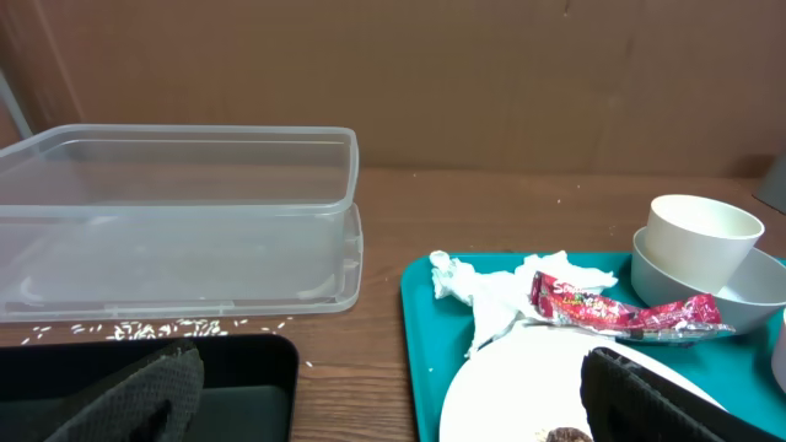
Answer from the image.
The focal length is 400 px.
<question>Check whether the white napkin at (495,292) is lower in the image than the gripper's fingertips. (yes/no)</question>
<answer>No.</answer>
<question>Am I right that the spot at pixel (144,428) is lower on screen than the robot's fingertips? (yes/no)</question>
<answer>Yes.</answer>
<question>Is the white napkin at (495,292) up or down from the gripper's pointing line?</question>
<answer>Shift down.</answer>
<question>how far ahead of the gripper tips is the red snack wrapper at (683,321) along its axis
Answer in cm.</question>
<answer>15.9 cm or so.</answer>
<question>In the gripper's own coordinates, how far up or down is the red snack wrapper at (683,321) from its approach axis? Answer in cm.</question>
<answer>Move the gripper 12.1 cm down.</answer>
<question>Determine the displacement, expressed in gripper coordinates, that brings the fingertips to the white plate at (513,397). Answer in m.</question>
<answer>You'd move 0.080 m to the right, 0.149 m down and 0.116 m forward.</answer>
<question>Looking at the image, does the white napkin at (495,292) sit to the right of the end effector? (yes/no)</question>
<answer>yes</answer>
